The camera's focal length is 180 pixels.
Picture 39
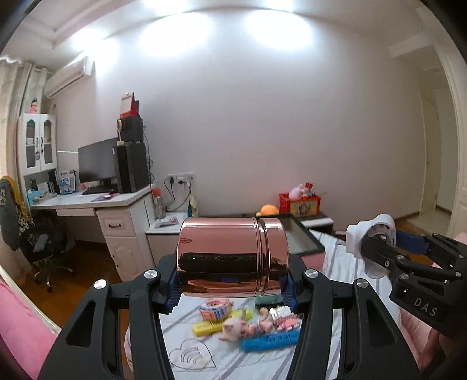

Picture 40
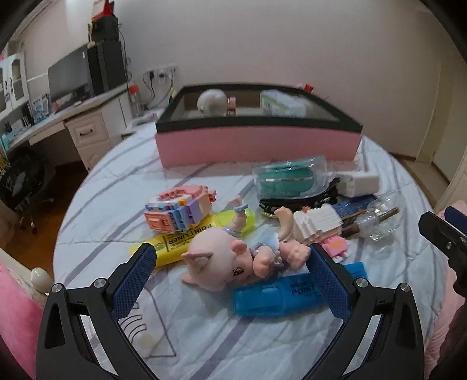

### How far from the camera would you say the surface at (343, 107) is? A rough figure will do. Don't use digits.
one hundred thirty-two centimetres

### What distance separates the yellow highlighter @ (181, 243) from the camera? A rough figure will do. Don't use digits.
twelve centimetres

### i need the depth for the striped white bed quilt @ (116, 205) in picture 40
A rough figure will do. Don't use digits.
sixteen centimetres

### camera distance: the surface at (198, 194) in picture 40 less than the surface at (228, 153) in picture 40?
yes

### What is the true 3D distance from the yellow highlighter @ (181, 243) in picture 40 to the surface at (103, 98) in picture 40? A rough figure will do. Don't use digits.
one hundred five centimetres

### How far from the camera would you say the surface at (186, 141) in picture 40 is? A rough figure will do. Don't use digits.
nineteen centimetres

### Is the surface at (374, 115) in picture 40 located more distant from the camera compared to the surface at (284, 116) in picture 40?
yes

